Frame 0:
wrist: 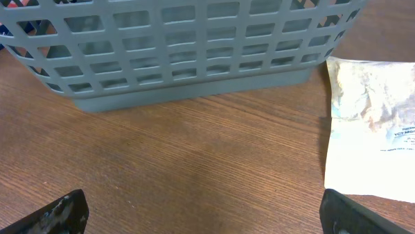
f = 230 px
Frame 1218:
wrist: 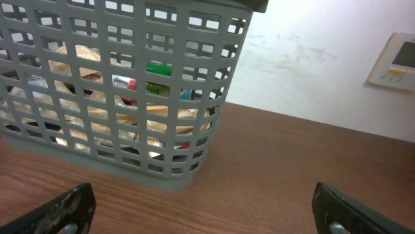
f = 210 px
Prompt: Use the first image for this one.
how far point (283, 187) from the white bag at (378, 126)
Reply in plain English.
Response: Between point (283, 187) and the white bag at (378, 126), the distance is 114 mm.

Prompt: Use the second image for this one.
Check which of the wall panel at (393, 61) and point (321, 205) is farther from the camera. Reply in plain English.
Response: Looking at the wall panel at (393, 61) and point (321, 205), the one further back is the wall panel at (393, 61).

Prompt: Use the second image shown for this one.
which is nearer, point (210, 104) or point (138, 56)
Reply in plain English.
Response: Of point (210, 104) and point (138, 56), the camera is closer to point (138, 56).

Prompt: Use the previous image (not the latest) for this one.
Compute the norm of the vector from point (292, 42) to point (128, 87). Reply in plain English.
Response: Taking depth into account, point (292, 42) and point (128, 87) are 180 mm apart.

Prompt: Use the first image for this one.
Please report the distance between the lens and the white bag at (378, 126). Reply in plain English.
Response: Along the camera's viewing axis, the white bag at (378, 126) is 225 mm out.

